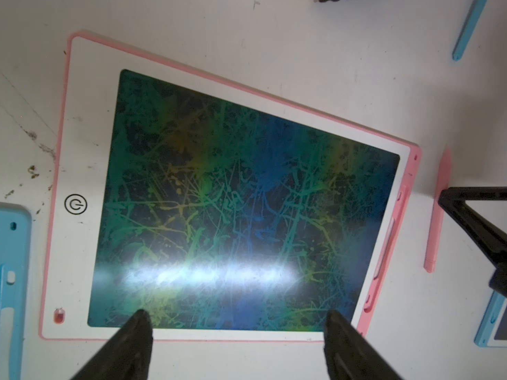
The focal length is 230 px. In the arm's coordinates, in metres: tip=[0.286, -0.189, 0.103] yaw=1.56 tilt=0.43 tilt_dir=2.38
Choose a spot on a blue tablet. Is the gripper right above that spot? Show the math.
Blue tablet: at (12, 254)
Going straight down, the gripper lands at: (203, 242)
Gap right in the picture ~ -0.121 m
Gap up in the picture ~ 0.005 m, after correcting for the viewing angle (in raw pixels, the point is below the landing spot)
Picture right, in the arm's axes = (cos(yaw), sin(yaw)) = (cos(1.56), sin(1.56)) = (0.011, 1.000)
Picture up, in the arm's axes = (-sin(yaw), cos(yaw)) = (-1.000, 0.011)
Move = gap right * picture right + gap up * picture up = -0.121 * (0.011, 1.000) + 0.005 * (-1.000, 0.011) = (-0.006, -0.121) m
Goal = tip + move = (0.286, -0.189) + (-0.006, -0.121) = (0.280, -0.310) m
Distance to move = sqrt((-0.006)**2 + (-0.121)**2) = 0.121 m
Lined up (within 0.02 m)? 0.121 >= 0.02, so no
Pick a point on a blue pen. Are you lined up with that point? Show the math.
Blue pen: at (470, 22)
Going straight down, the gripper lands at: (203, 242)
Gap right in the picture ~ 0.242 m
Gap up in the picture ~ 0.173 m
Picture right, in the arm's axes = (cos(yaw), sin(yaw)) = (cos(1.56), sin(1.56)) = (0.011, 1.000)
Picture up, in the arm's axes = (-sin(yaw), cos(yaw)) = (-1.000, 0.011)
Move = gap right * picture right + gap up * picture up = 0.242 * (0.011, 1.000) + 0.173 * (-1.000, 0.011) = (-0.170, 0.244) m
Goal = tip + move = (0.286, -0.189) + (-0.170, 0.244) = (0.116, 0.055) m
Distance to move = sqrt((-0.170)**2 + 0.244**2) = 0.297 m
Lined up (within 0.02 m)? 0.297 >= 0.02, so no
